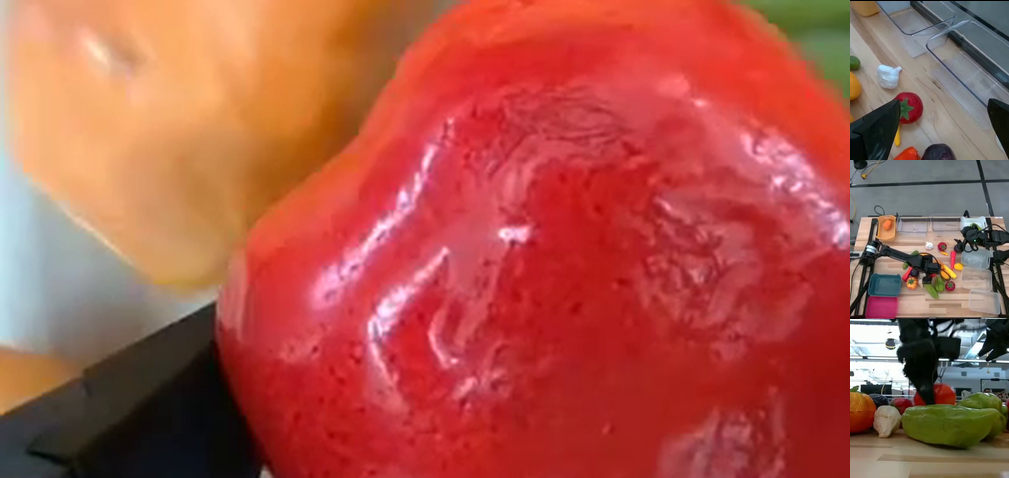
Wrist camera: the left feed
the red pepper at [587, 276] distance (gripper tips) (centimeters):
4.3
